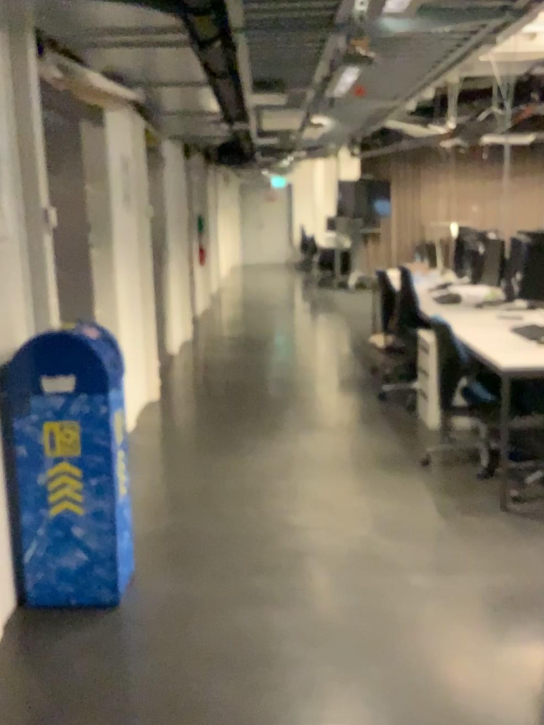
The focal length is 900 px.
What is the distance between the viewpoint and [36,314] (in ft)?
12.7

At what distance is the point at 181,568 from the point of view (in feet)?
12.5

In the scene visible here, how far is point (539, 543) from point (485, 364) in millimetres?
1107

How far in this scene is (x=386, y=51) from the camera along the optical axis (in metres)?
3.62

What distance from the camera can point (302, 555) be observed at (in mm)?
3918

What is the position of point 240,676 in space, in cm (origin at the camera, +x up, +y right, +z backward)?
(-103, -10, -291)

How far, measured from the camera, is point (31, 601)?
345cm

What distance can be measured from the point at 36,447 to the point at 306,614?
119cm

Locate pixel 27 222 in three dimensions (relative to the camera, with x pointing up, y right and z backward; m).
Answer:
(0.58, -1.02, -3.77)

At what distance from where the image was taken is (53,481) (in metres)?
3.37

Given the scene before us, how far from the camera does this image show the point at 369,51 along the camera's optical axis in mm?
3580

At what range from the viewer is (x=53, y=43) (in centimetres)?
377

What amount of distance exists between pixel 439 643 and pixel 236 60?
8.24 feet

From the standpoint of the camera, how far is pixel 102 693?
282 centimetres

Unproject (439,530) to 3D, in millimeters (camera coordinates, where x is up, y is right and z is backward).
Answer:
(-787, 785, -4187)
